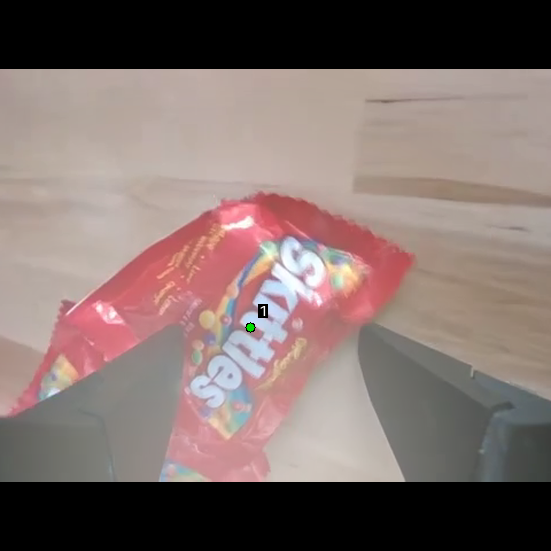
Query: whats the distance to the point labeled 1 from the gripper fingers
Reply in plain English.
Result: Right now, the point labeled 1 is 11 millimeters from the gripper tips.
